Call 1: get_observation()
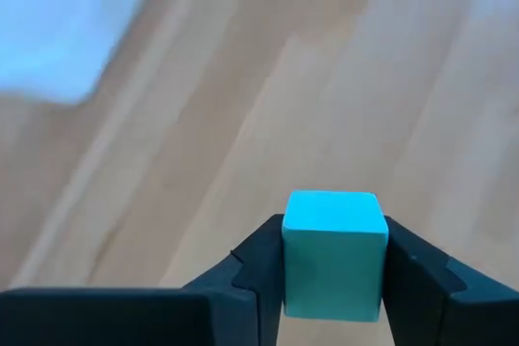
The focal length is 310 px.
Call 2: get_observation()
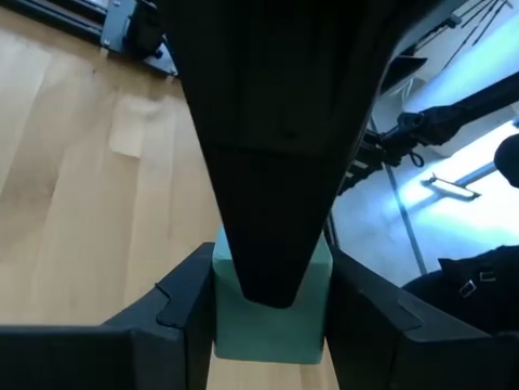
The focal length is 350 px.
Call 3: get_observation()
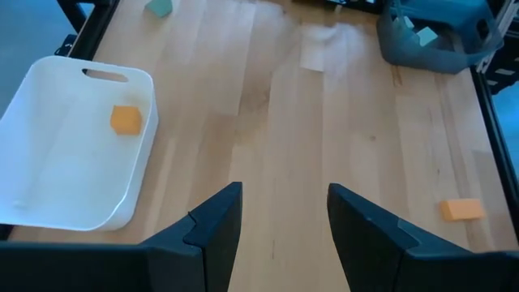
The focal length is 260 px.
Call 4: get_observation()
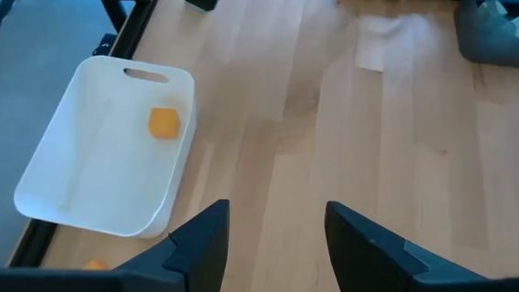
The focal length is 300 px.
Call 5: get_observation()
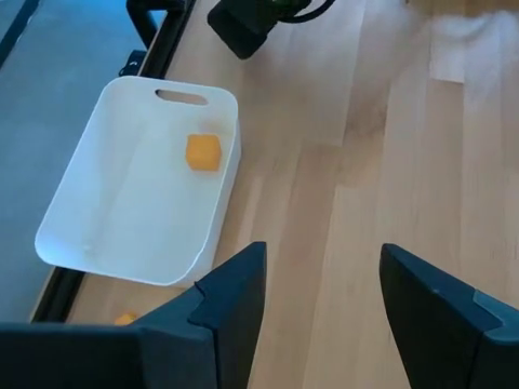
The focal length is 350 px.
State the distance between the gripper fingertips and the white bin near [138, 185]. 35.3 centimetres.
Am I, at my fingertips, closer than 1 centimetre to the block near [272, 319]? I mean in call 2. Nope.
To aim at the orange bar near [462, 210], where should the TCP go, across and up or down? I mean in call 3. Right 30.4 centimetres; down 17.4 centimetres.
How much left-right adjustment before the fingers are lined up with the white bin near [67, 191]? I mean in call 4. Left 24.0 centimetres.
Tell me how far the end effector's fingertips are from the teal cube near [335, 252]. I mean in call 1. 2.1 centimetres.
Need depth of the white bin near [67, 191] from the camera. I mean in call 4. 36.5 centimetres.
